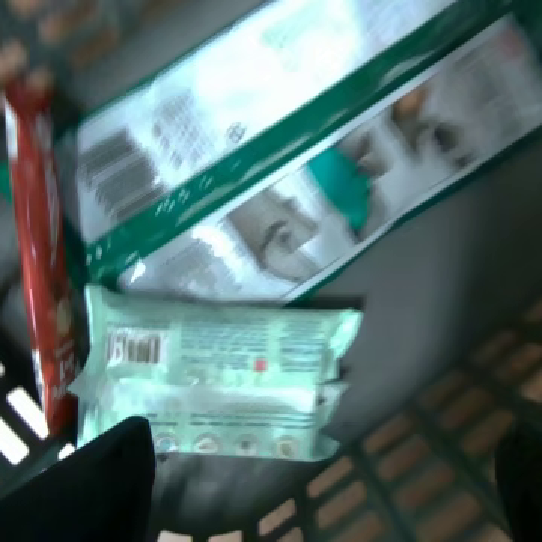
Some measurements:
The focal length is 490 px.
**To separate the pale green packet seen at (214, 369) from the red packet seen at (41, 258) by inserting the gripper between them, on which side of the red packet seen at (41, 258) does it enter in the image, right or left?**
Right.

**If a scanner bar swept this photo starting at its right side, which would it pass over sooner, the red packet seen at (41, 258) or the pale green packet seen at (214, 369)?**
The pale green packet.

**To drag a selection box from the center of the red packet seen at (41, 258) to the center of the pale green packet seen at (214, 369) in top-origin pixel coordinates, would the y displacement be positive or negative?**
Positive.

**If each object's y is its pixel distance from the top edge of the image, which is farther from zero, the red packet seen at (41, 258) or the pale green packet seen at (214, 369)?**
The pale green packet.

